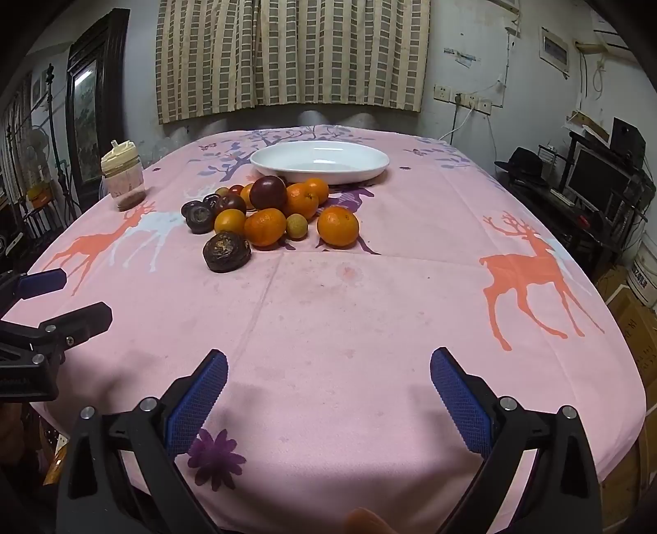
1. Does the orange at (x=338, y=229) measure less than 3 in from side to side? (yes/no)
Yes.
2. Depth estimate for the white plate at (x=336, y=162), please. Measure in inches.
18.7
